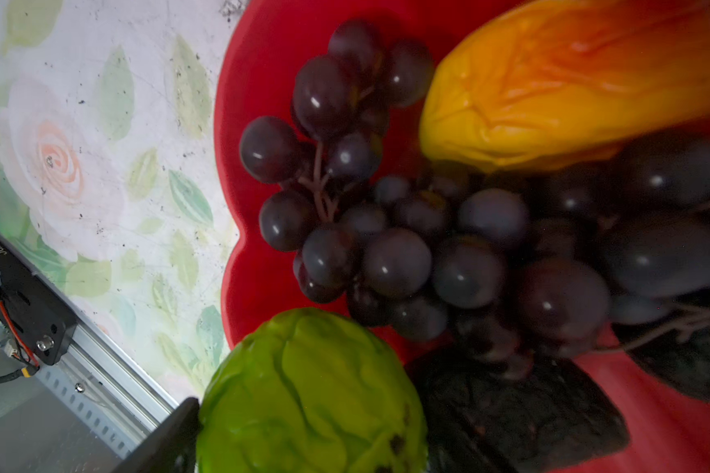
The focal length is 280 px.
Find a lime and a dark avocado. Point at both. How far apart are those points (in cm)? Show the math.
Lime: pixel (311, 399), depth ≈ 6.7 cm
Dark avocado: pixel (514, 419), depth ≈ 8.9 cm
Offset in the image plane ≈ 6.8 cm
Depth offset = 8.9 - 6.7 = 2.2 cm
Distance = √(offset in the image plane² + depth offset²) = √(6.8² + 2.2²) = 7.1 cm
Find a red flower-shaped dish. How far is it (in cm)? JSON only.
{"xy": [263, 69], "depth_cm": 8.4}
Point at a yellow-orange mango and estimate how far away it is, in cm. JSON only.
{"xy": [546, 88], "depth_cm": 6.4}
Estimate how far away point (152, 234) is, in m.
0.179
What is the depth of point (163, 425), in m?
0.078
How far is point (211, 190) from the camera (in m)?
0.156
